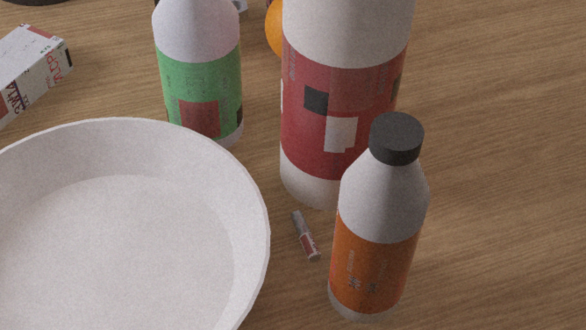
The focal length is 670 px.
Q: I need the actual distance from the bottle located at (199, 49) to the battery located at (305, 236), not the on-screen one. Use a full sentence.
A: The segment joining the bottle located at (199, 49) and the battery located at (305, 236) has a length of 16.3 cm.
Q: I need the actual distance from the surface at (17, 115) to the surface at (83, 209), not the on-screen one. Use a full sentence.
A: The segment joining the surface at (17, 115) and the surface at (83, 209) has a length of 13.1 cm.
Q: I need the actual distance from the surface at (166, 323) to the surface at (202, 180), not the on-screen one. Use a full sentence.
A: The segment joining the surface at (166, 323) and the surface at (202, 180) has a length of 12.0 cm.
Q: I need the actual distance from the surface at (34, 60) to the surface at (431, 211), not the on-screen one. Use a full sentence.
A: The segment joining the surface at (34, 60) and the surface at (431, 211) has a length of 37.1 cm.
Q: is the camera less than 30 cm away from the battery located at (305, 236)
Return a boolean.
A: false
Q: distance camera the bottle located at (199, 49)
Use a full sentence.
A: The z-distance from the camera to the bottle located at (199, 49) is 49.6 cm.
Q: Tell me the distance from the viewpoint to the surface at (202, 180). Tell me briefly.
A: The depth of the surface at (202, 180) is 54.3 cm.
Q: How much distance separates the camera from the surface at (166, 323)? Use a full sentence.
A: Looking through the camera, the surface at (166, 323) is about 47.6 cm away.
